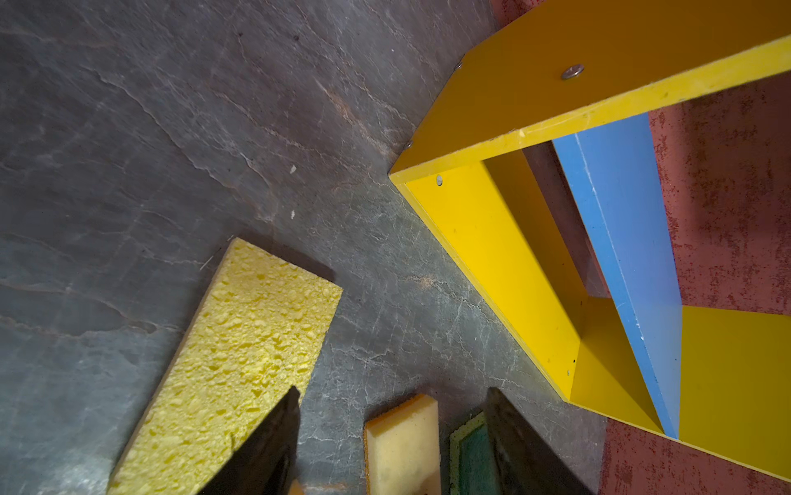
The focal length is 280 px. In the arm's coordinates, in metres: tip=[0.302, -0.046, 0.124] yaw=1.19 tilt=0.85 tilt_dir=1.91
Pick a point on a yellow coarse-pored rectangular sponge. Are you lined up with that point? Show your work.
Yellow coarse-pored rectangular sponge: pixel (251, 344)
Going straight down, the gripper lands at: (282, 342)
Offset right in the image: about -0.017 m
Offset up in the image: about 0.002 m
Image right, in the arm's axes = (cos(yaw), sin(yaw)) = (cos(1.19), sin(1.19)) = (0.372, 0.928)
Image up, in the arm's axes = (-sin(yaw), cos(yaw)) = (-0.928, 0.372)
Move = offset right * image right + offset up * image up = -0.017 * (0.372, 0.928) + 0.002 * (-0.928, 0.372) = (-0.008, -0.015) m
New position = tip + move = (0.302, -0.046) + (-0.008, -0.015) = (0.294, -0.061) m
Length of the move = sqrt((-0.008)^2 + (-0.015)^2) = 0.017 m
Lined up (within 0.02 m)? 0.017 < 0.02, so yes
